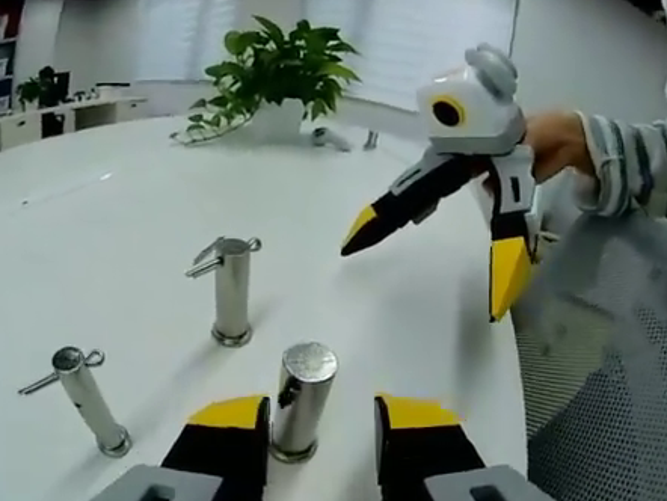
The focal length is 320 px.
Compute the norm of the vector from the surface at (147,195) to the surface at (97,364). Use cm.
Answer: My estimate is 34.4 centimetres.
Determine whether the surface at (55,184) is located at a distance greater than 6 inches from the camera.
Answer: yes
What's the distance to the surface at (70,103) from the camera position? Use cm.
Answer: Maybe 210.0 centimetres.
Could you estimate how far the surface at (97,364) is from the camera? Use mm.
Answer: About 87 millimetres from the camera.
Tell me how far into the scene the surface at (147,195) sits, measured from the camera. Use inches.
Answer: 14.5 inches or so.
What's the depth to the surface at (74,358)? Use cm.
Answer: About 8.0 centimetres.
